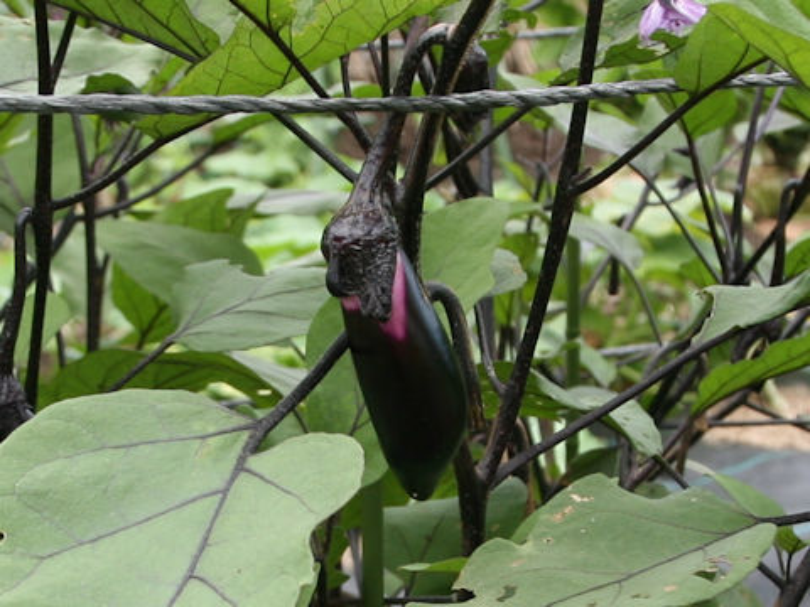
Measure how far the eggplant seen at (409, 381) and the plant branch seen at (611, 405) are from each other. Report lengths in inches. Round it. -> approximately 6 in
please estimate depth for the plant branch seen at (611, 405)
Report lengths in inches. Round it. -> approximately 33 in
